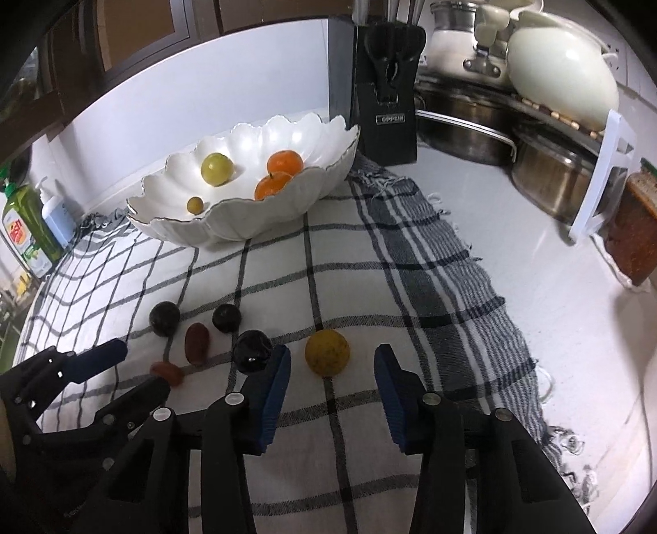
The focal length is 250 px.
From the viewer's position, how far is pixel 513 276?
177 millimetres

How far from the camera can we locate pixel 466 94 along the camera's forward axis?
0.805 ft

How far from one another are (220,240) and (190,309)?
67mm

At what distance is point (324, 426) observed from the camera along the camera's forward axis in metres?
0.125

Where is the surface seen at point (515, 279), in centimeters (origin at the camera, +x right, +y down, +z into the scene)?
(15.7, -0.3, 17.5)

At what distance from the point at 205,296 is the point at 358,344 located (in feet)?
0.438

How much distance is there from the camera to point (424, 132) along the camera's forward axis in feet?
1.153

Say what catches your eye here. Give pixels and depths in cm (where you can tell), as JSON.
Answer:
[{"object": "white kettle", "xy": [563, 82]}, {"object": "black knife block", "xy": [386, 103], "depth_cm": 25.5}, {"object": "white scalloped bowl", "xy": [246, 222], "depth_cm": 18.4}, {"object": "yellow fruit", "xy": [327, 353], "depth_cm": 13.6}]

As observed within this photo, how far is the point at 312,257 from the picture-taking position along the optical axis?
211mm

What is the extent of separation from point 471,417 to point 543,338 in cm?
13.0

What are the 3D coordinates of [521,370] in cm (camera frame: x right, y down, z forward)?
(11.9, 5.5, 12.0)

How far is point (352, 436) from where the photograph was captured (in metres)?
0.120

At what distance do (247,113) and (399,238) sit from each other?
0.365 meters

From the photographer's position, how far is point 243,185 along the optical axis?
0.309 m

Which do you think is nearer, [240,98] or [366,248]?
[366,248]

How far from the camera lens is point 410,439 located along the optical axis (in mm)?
63

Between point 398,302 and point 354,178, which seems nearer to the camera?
point 398,302

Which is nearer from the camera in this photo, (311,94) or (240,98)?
(240,98)
